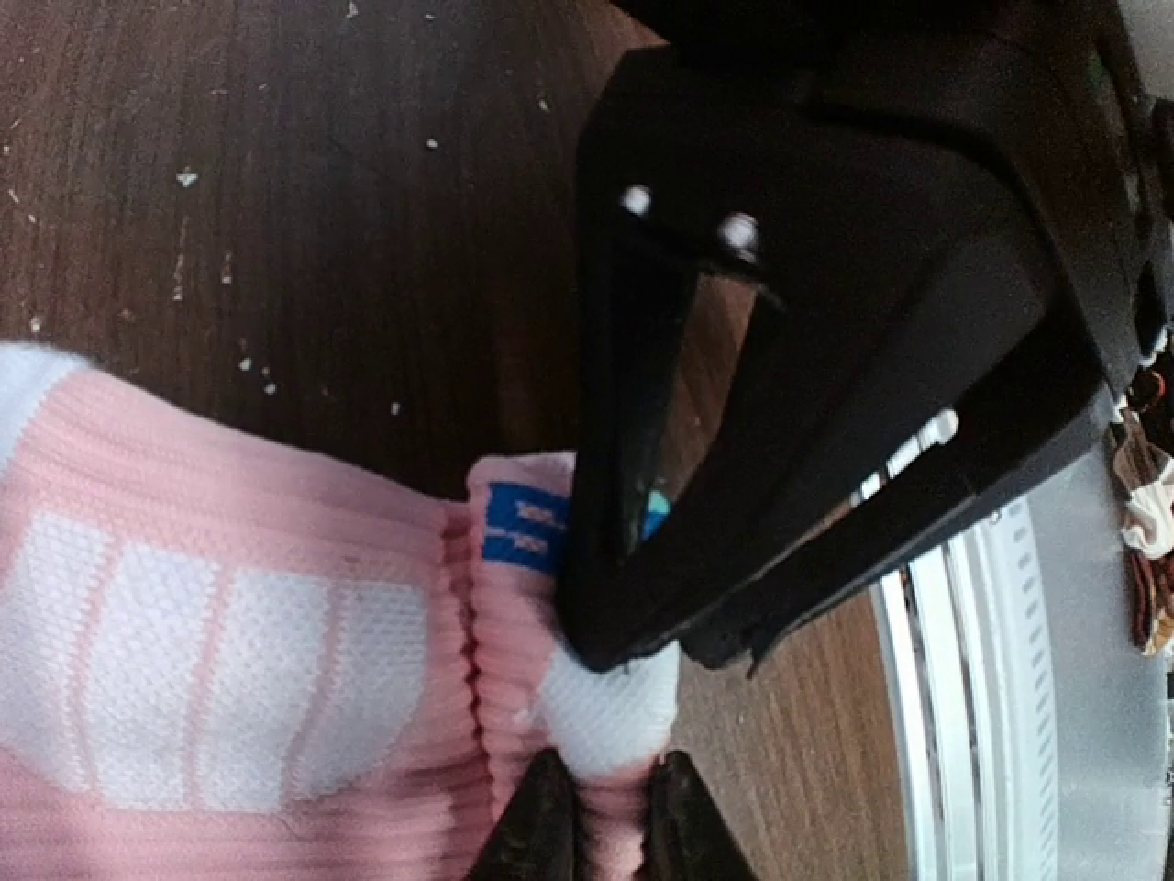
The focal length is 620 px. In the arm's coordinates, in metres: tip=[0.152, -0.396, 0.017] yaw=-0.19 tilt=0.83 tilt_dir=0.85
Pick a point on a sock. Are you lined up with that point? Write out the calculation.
Sock: at (606, 720)
Going straight down, the gripper lands at: (610, 779)
Gap right in the image: about -0.008 m
Gap up in the image: about 0.013 m
Image right, in the arm's axes = (cos(yaw), sin(yaw)) = (cos(-0.19), sin(-0.19)) = (0.982, -0.189)
Image up, in the arm's axes = (-sin(yaw), cos(yaw)) = (0.189, 0.982)
Move = gap right * image right + gap up * image up = -0.008 * (0.982, -0.189) + 0.013 * (0.189, 0.982) = (-0.005, 0.014) m
New position = tip + move = (0.152, -0.396) + (-0.005, 0.014) = (0.147, -0.382) m
Distance to move = sqrt((-0.005)^2 + 0.014^2) = 0.015 m
Lined up (within 0.02 m)? 0.015 < 0.02, so yes
